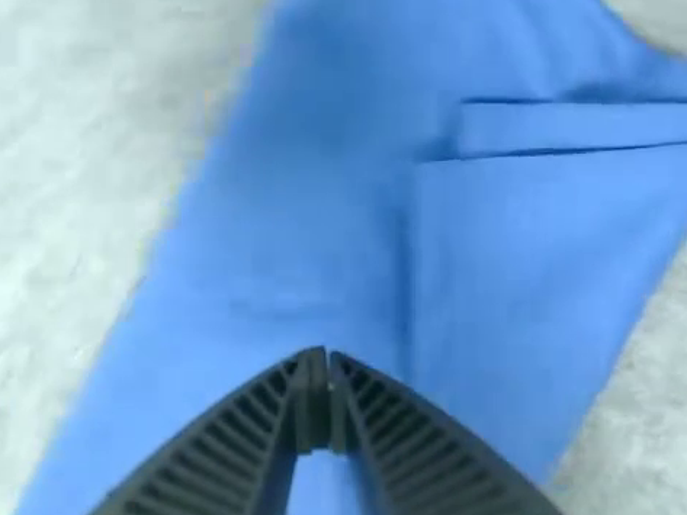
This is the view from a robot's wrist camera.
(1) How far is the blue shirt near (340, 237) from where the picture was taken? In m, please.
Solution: about 0.212 metres
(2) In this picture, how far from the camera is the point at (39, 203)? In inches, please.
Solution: about 9.3 inches
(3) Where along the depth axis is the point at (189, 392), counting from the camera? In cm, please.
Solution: about 22.8 centimetres
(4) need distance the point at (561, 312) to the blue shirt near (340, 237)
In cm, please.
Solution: about 7.3 centimetres
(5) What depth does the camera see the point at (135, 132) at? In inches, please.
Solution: about 8.9 inches
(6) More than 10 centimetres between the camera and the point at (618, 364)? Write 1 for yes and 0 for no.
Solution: 1
